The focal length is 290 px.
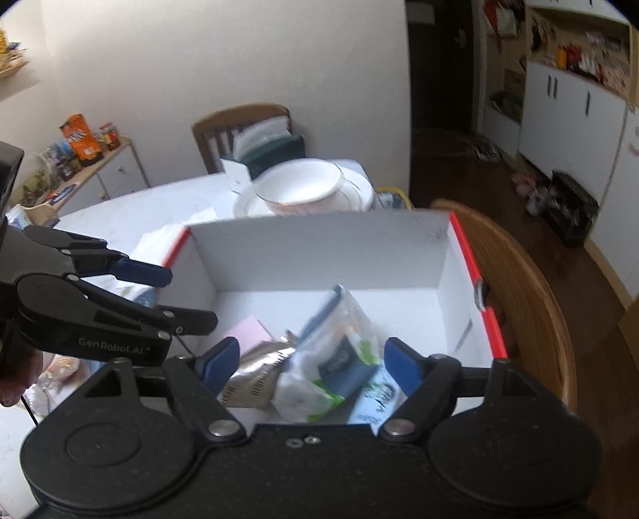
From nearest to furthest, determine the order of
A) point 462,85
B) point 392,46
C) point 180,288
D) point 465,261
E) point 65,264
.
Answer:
point 65,264, point 465,261, point 180,288, point 392,46, point 462,85

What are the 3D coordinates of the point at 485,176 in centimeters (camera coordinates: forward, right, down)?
(196.3, 135.2, -75.3)

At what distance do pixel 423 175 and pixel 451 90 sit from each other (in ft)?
3.805

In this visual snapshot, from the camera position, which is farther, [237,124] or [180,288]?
[237,124]

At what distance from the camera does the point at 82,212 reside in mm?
690

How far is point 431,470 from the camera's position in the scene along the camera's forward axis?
42 mm

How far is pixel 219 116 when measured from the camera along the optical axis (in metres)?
1.089

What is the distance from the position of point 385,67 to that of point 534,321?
1.132 meters

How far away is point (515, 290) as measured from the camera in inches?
12.29

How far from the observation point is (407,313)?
0.316 meters

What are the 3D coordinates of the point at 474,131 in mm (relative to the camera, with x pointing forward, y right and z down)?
(2457, 1641, -1431)

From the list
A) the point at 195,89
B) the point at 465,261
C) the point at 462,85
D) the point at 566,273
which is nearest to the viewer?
the point at 465,261

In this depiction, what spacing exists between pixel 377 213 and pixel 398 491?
25.8 centimetres

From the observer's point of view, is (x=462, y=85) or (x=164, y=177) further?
(x=462, y=85)

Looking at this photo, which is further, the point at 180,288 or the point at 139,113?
the point at 139,113

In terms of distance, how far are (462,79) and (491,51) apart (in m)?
0.450

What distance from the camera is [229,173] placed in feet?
1.779

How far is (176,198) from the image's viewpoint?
60.3cm

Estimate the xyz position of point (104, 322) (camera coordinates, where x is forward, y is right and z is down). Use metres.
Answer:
(0.119, -0.103, 0.025)

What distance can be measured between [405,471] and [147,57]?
146.8 cm

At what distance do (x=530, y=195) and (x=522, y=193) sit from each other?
3.23 inches

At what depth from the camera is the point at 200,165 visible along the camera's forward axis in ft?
4.232

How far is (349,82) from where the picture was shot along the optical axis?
3.382 feet
